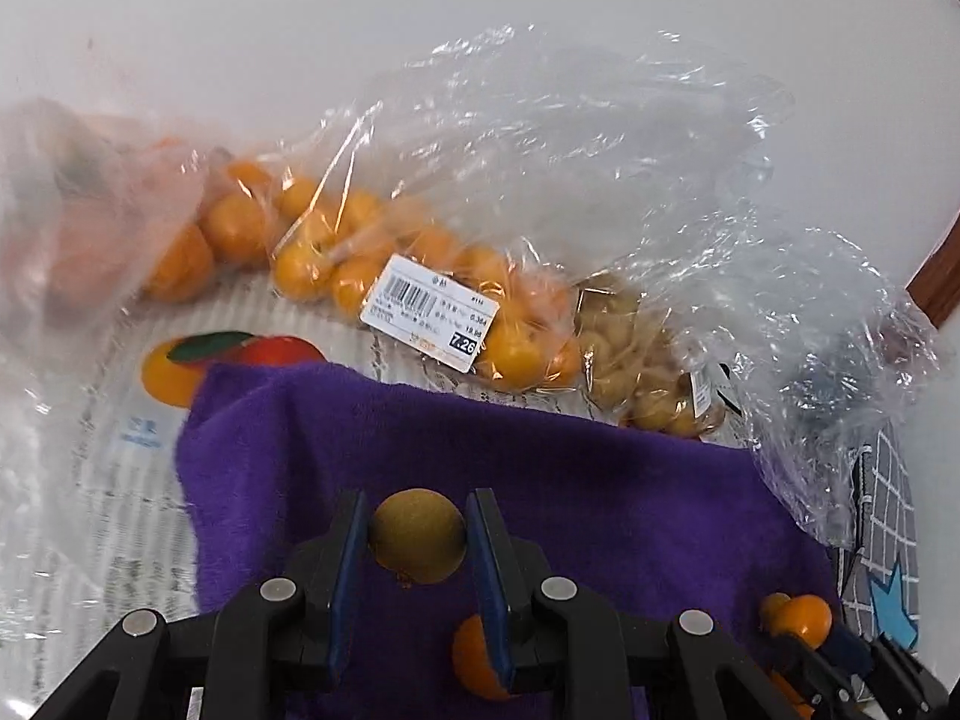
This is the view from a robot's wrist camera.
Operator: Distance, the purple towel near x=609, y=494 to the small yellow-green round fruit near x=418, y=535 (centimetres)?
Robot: 12.8
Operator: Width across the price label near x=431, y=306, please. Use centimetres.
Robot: 3.8
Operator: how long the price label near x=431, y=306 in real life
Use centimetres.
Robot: 5.9
